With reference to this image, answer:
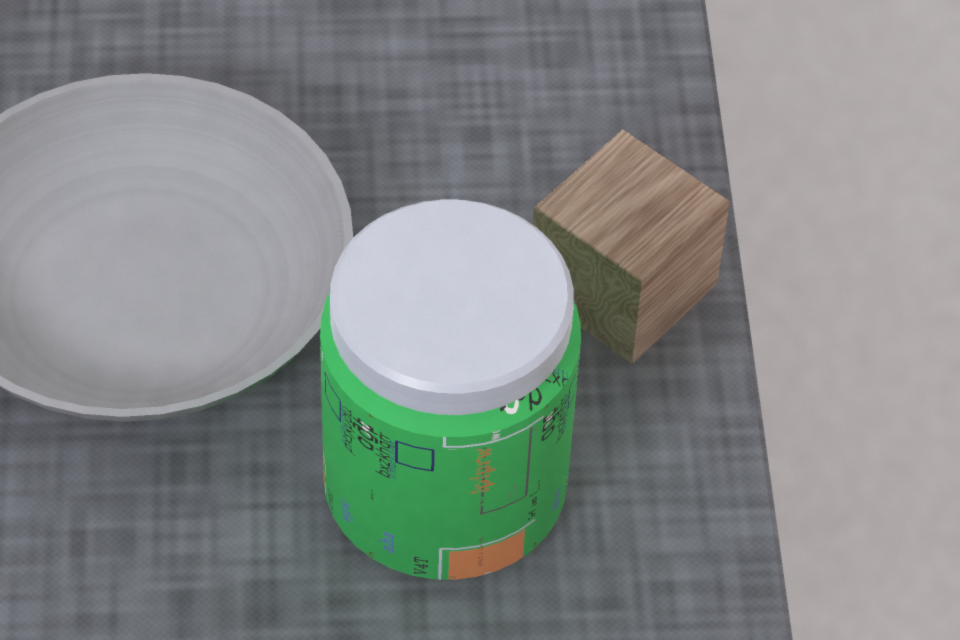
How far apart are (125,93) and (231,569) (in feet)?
0.602

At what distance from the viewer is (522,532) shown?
93.6cm

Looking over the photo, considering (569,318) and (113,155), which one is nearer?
(569,318)

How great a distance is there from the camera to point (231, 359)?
992mm

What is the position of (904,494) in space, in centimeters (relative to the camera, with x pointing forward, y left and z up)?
(173.7, -25.0, -10.3)

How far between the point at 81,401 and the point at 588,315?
173 millimetres

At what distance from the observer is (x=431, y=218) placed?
90.3 cm

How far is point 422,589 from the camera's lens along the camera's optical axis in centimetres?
94.8

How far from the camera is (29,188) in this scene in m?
1.024

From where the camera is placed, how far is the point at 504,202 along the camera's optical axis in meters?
1.044

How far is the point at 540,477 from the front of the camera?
91.8 cm

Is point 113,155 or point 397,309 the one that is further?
point 113,155

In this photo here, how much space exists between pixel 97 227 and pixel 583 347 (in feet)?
0.573

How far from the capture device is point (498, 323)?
880mm

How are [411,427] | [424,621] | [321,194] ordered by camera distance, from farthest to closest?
[321,194]
[424,621]
[411,427]

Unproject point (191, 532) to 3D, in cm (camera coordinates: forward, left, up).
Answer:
(95.8, 9.4, -6.9)

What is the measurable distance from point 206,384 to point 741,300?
188 millimetres
